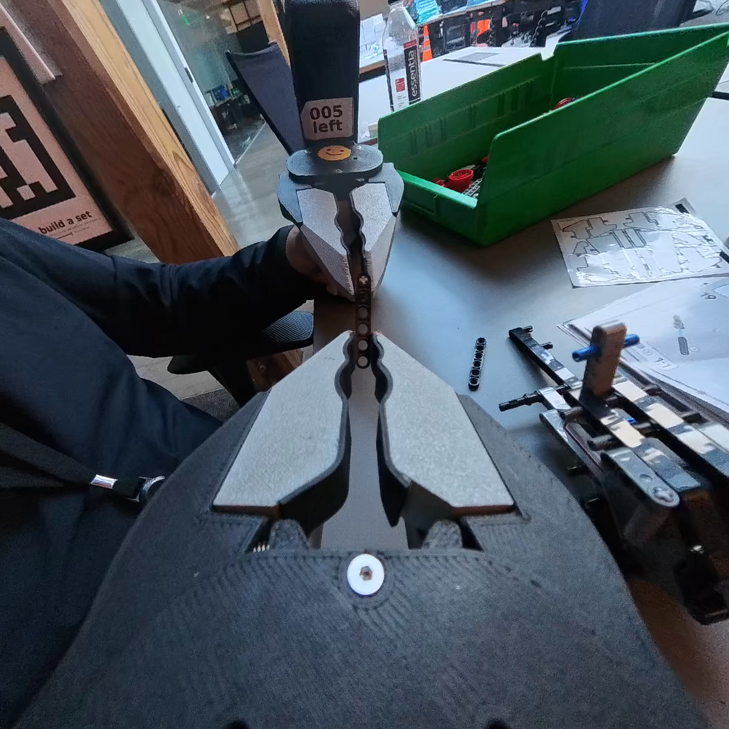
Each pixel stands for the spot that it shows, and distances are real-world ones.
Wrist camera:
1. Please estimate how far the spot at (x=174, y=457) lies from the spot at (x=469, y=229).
Approx. 36.9 cm
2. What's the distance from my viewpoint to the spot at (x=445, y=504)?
Approx. 6.4 cm
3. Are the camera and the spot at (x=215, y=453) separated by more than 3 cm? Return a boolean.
True
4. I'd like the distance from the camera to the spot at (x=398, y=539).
Approx. 16.5 cm
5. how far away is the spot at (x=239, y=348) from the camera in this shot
Approx. 44.2 cm
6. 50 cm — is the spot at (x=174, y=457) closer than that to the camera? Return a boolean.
True
